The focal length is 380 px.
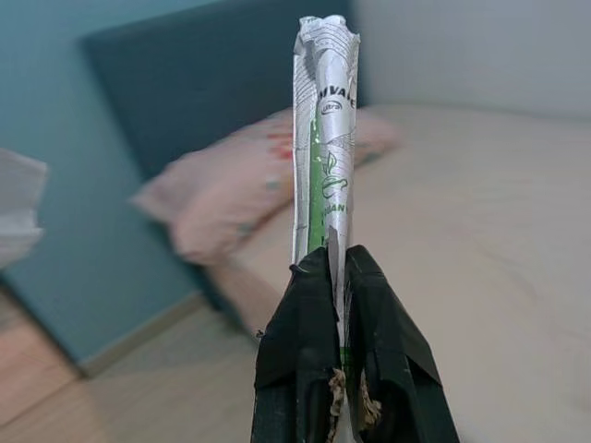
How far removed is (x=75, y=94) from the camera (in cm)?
89.4

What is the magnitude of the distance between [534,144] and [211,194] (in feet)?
2.398

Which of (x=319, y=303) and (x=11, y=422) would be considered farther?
(x=11, y=422)

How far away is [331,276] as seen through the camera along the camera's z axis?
0.091m

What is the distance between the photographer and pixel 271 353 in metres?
0.070

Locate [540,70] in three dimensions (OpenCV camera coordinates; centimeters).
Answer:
(59.3, -35.9, 90.5)

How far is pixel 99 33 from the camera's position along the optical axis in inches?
34.53

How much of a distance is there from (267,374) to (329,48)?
115mm

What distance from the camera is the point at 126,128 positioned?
0.905 m

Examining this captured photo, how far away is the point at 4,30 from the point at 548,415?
114.7 centimetres

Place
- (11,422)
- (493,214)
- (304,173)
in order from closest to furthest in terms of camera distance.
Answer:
(304,173)
(493,214)
(11,422)

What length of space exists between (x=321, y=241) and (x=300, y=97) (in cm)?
6.3

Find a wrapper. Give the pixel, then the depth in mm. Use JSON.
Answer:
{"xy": [323, 138], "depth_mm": 122}

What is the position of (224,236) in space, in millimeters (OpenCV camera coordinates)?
(-155, 41, 801)

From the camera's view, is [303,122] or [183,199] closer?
[303,122]

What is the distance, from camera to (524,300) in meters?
0.510

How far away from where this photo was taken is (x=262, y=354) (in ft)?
0.237

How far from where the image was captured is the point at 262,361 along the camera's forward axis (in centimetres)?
7.1
